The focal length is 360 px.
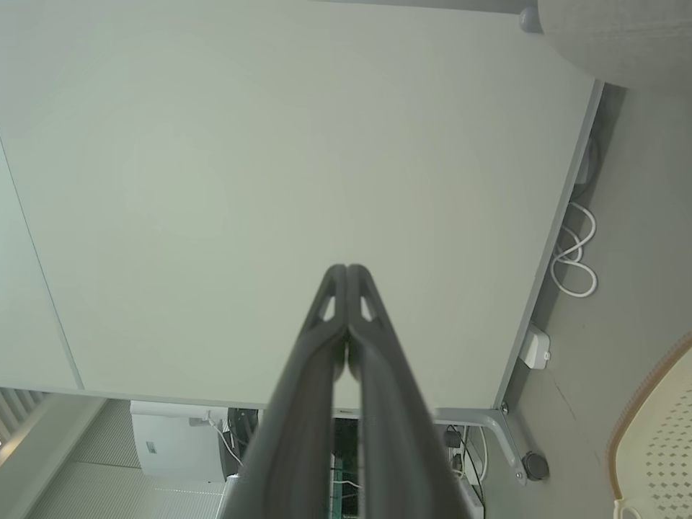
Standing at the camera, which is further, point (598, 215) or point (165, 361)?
point (165, 361)

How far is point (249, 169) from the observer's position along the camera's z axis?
0.706 meters

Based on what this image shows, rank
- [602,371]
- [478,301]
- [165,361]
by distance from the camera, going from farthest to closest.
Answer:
[165,361] > [478,301] > [602,371]

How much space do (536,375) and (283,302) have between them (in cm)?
69.2

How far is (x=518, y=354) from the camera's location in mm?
951

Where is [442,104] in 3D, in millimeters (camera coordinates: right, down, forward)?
(180, -289, 647)

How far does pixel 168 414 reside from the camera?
1.159 metres

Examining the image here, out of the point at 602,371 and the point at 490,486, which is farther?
the point at 490,486

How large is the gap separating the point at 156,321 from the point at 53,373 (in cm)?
38.9

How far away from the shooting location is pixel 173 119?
2.177 ft

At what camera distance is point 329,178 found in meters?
0.712

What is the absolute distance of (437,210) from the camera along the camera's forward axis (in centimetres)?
74.0

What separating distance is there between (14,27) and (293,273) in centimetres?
68.3

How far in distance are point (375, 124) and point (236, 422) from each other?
1028mm

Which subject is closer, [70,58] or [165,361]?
[70,58]

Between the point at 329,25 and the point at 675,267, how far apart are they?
0.694 metres

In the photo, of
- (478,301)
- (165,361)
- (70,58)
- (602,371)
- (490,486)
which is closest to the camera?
(70,58)

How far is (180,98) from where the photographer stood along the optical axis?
646mm

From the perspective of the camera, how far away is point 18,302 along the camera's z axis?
85.9cm

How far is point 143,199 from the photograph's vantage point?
73.5cm

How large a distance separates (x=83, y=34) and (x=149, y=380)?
2.697 ft

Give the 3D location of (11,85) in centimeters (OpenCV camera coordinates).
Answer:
(-63.1, -32.8, 63.2)

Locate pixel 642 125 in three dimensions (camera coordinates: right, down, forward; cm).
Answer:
(53.4, -24.3, 60.5)
